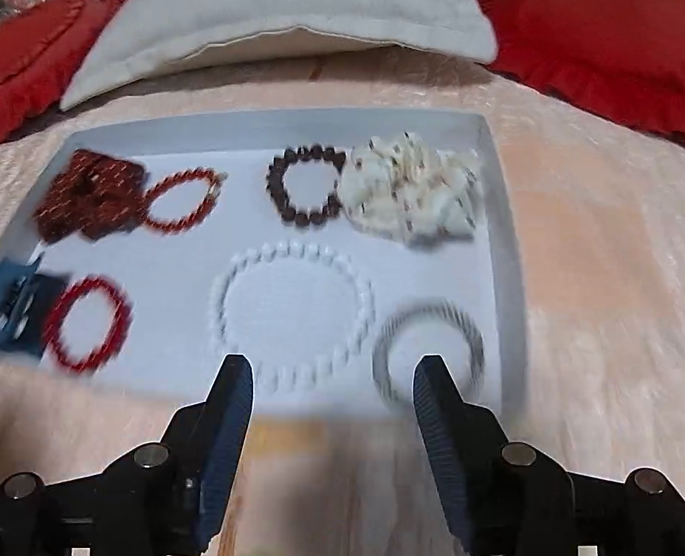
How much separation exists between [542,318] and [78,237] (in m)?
0.31

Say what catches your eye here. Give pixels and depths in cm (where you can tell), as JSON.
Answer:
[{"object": "dark bead ring", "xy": [306, 186]}, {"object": "white bead ring", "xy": [296, 313]}, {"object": "white pillow", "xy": [290, 9], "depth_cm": 32.5}, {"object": "blue card", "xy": [13, 307], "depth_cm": 23.7}, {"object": "white tray", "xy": [506, 246], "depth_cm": 23.4}, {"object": "grey ring", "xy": [427, 349]}]

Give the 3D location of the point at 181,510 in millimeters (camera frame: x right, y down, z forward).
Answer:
(-26, 39, 65)

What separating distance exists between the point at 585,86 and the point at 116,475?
41.6 centimetres

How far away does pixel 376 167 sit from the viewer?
10.13 inches

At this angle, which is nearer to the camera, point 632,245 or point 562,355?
point 562,355

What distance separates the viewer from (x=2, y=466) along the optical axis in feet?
0.64

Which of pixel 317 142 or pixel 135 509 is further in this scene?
pixel 317 142

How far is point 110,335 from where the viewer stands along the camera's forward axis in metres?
0.24

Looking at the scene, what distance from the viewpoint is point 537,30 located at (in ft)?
1.17

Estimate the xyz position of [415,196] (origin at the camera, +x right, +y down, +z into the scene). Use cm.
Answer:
(3.9, -4.3, 23.9)

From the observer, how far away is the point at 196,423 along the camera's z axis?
0.09 metres

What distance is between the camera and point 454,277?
0.813 ft

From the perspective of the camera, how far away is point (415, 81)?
0.36 metres

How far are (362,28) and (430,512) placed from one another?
0.33m

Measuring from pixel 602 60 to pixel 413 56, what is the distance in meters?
0.18

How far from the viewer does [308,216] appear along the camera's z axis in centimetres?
27.5

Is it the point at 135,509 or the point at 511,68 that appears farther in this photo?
the point at 511,68
